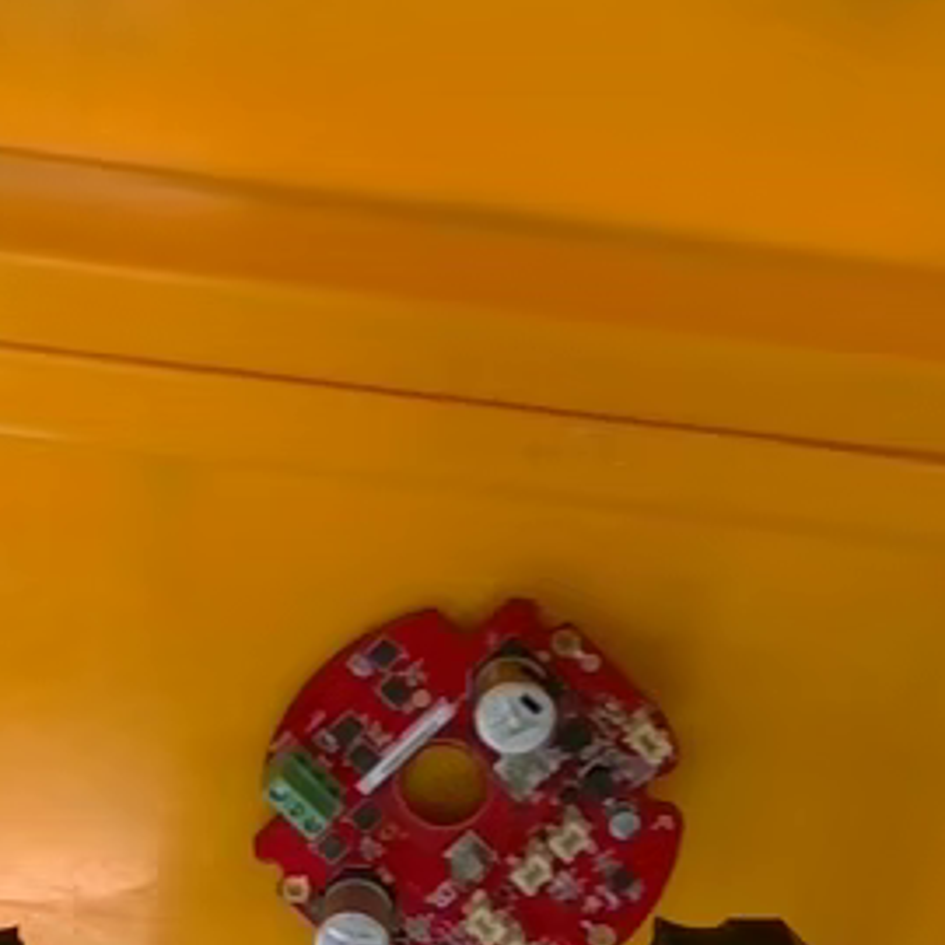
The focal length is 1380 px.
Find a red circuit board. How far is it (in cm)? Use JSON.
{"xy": [554, 862], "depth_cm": 30.2}
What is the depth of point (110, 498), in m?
0.292
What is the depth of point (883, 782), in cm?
31.4
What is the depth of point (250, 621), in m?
0.300
